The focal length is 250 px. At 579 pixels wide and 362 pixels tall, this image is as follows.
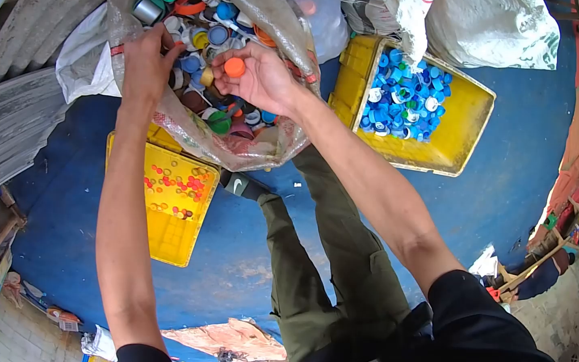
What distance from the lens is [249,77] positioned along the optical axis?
352 mm

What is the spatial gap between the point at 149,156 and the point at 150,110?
0.93 metres

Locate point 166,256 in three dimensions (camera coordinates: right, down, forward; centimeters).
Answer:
(-58.8, 35.7, 103.7)

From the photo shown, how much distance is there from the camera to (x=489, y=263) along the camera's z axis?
1992 millimetres

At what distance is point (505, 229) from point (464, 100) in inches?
76.65

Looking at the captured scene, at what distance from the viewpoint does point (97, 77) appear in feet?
1.15

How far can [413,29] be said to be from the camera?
0.40 m

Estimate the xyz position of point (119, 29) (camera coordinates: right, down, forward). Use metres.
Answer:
(-0.257, -0.231, 0.256)

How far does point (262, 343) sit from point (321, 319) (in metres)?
2.51

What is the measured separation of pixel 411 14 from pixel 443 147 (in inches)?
34.61

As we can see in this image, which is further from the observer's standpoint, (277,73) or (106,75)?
(106,75)

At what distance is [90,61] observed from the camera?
49.4cm

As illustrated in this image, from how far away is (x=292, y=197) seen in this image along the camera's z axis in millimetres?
1292

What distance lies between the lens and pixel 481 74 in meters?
0.94

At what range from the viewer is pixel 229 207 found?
1.29 m

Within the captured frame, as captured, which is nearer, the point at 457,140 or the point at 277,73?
the point at 277,73

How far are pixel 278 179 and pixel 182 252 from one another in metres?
0.61

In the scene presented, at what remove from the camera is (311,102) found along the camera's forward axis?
0.32 metres

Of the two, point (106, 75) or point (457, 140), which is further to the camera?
point (457, 140)

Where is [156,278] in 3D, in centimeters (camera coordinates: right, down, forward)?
(-100.8, 73.0, 157.3)

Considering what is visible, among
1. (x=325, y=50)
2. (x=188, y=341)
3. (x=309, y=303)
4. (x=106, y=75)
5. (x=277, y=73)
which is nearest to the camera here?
(x=277, y=73)

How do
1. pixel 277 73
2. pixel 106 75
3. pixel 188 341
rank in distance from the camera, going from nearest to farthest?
pixel 277 73 < pixel 106 75 < pixel 188 341

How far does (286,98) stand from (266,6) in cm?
14.5
